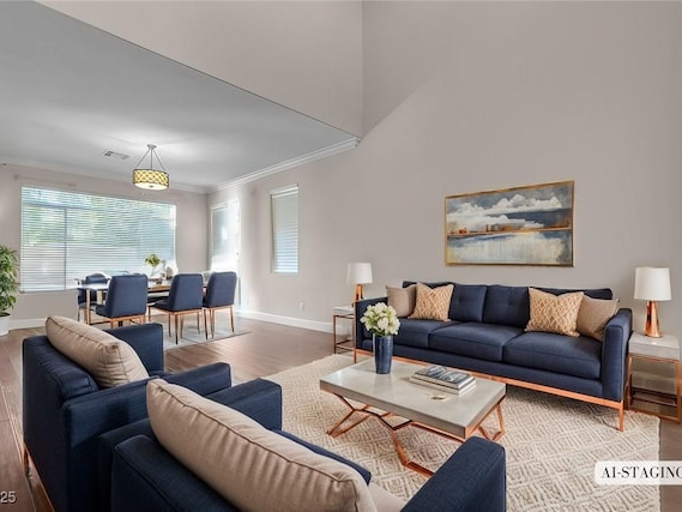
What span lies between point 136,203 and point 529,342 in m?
7.10

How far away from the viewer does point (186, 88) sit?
3381mm

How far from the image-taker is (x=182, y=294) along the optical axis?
4.80 meters

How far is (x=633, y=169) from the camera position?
120 inches

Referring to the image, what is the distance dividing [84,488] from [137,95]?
3.53 metres

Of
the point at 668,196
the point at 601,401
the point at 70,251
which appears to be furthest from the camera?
the point at 70,251

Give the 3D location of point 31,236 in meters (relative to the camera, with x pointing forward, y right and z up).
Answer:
(5.66, -5.09, 0.32)

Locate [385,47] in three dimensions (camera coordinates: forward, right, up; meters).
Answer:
(4.64, 0.58, 2.74)

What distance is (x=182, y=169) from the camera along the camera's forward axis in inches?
249

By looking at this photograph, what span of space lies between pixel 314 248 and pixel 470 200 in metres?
2.51

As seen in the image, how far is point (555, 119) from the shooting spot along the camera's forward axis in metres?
3.40

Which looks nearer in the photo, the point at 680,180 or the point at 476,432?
the point at 476,432

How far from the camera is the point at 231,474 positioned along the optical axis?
694mm

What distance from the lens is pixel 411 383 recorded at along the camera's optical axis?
7.18 feet

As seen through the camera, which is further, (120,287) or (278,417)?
(120,287)

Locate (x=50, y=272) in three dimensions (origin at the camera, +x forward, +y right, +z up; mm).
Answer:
(5856, -4933, -284)

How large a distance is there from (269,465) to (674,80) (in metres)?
3.99

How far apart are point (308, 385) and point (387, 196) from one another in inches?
102

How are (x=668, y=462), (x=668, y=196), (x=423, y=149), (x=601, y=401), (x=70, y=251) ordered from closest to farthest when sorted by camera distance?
(x=668, y=462), (x=601, y=401), (x=668, y=196), (x=423, y=149), (x=70, y=251)

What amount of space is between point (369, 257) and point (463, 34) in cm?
281

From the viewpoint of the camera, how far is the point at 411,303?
3840mm

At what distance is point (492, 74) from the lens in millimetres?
3760

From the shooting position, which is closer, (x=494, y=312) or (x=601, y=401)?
(x=601, y=401)
